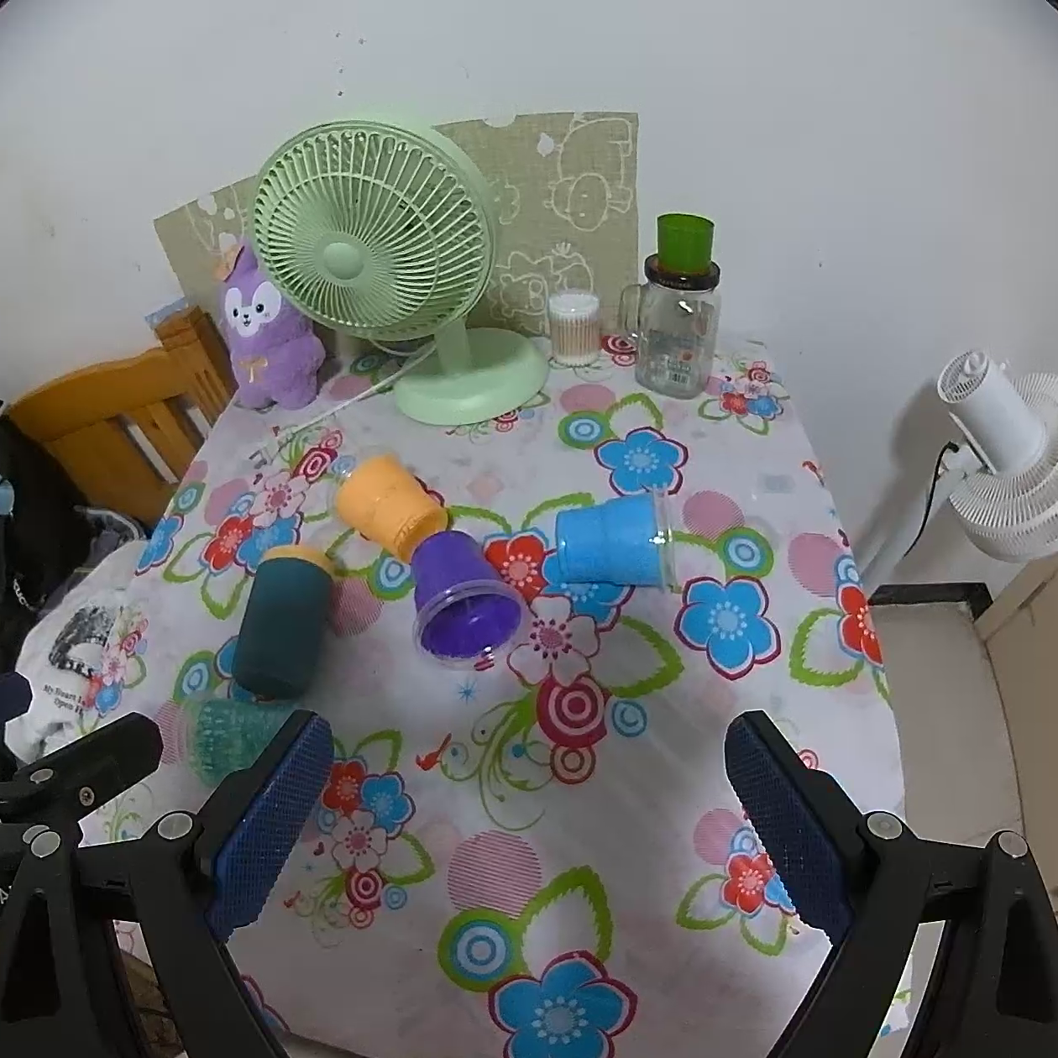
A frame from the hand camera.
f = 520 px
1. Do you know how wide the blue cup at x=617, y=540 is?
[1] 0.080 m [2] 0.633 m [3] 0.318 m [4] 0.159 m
[1]
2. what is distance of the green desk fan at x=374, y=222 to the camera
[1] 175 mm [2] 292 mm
[2]
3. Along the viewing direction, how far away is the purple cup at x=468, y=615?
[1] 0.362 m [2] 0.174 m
[1]
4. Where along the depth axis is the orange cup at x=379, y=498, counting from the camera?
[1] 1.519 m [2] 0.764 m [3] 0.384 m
[3]
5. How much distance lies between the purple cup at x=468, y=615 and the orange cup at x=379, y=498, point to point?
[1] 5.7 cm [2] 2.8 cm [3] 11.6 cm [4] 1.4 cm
[3]
